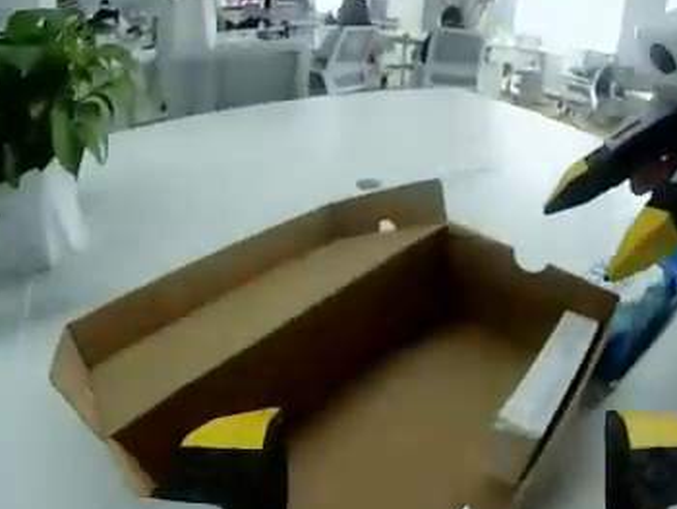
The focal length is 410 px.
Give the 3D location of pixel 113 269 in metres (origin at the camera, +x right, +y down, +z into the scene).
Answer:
(-0.267, 0.020, 0.427)

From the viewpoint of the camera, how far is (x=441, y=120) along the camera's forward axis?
901 mm

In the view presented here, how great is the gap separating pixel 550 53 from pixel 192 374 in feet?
15.962

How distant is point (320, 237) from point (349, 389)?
0.182 metres

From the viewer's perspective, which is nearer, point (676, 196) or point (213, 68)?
point (676, 196)

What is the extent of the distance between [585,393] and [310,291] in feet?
0.740

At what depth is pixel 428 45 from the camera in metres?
2.767

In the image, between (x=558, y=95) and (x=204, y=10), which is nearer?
(x=204, y=10)

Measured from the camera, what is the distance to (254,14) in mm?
4563

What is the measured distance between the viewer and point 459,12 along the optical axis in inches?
111.39

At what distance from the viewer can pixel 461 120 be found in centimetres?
90.8

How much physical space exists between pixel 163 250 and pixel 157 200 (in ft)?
0.482

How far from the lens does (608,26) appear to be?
348.2 centimetres

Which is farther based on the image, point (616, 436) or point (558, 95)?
point (558, 95)

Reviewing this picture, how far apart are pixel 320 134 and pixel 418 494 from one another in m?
0.701

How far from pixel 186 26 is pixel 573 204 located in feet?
8.383

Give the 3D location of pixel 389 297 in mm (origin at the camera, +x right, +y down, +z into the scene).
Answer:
(37, 31, 298)

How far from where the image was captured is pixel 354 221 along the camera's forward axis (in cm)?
41.9

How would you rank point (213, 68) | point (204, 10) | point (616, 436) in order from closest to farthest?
point (616, 436)
point (213, 68)
point (204, 10)

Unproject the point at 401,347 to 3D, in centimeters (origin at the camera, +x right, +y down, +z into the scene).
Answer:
(5.0, 7.6, 32.7)

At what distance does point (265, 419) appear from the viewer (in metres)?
0.106

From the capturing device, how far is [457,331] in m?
0.337

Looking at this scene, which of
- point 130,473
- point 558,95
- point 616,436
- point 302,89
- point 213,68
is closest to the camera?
point 616,436
